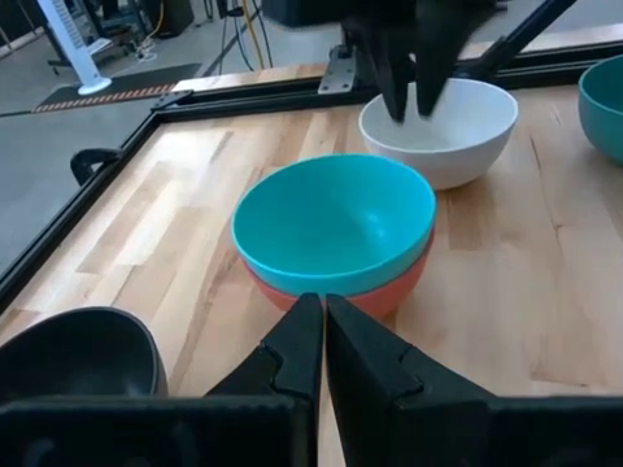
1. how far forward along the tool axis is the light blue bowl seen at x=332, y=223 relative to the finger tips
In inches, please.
10.4 in.
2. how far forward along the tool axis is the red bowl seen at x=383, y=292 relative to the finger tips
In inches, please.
5.9 in.
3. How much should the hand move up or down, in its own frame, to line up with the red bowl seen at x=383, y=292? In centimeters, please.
7.3 cm down.
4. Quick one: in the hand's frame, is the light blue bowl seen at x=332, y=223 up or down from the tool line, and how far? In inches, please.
2.5 in down.
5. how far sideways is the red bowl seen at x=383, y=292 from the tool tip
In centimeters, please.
5.5 cm to the right.
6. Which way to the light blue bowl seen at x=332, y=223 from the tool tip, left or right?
Right.
